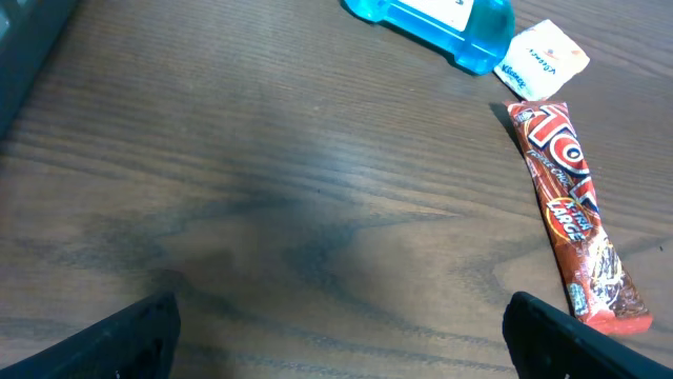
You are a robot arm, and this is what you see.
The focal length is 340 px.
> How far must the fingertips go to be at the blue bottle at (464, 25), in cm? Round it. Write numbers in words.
twenty-four centimetres
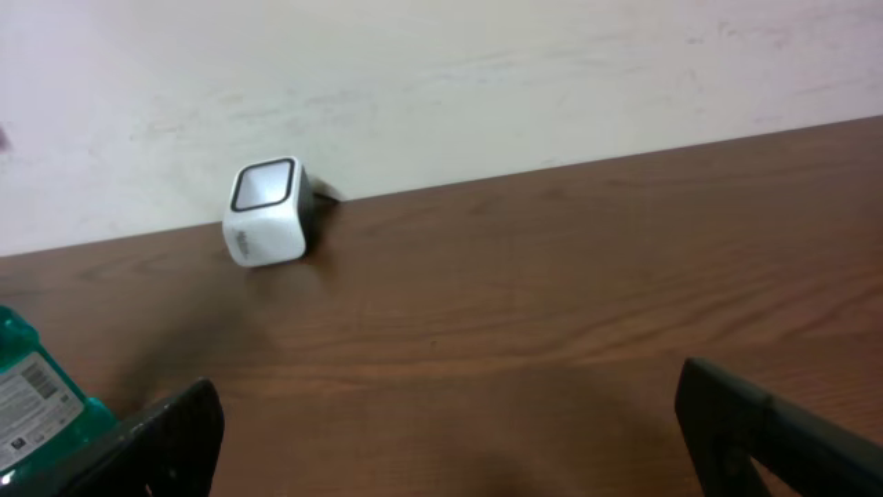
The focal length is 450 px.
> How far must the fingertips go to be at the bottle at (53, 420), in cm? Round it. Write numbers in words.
thirty-two centimetres
